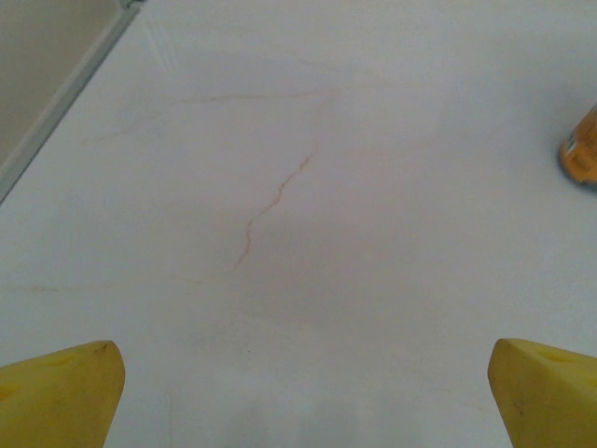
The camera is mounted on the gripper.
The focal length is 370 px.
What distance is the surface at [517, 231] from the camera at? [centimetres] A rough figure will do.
22 centimetres

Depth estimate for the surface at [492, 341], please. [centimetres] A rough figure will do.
19 centimetres

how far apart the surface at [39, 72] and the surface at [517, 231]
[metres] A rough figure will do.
0.43 metres

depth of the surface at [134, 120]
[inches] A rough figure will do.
11 inches

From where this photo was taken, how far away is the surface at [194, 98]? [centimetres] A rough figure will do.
30 centimetres

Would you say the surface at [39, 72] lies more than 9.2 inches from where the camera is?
yes

